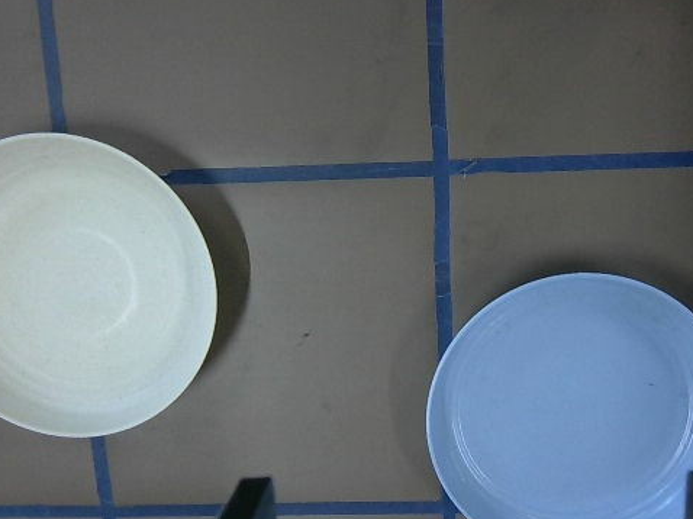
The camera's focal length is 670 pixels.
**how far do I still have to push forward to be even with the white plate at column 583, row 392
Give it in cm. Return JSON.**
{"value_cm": 29.2}

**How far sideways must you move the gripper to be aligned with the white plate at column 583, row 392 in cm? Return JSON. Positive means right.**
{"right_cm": 9.4}

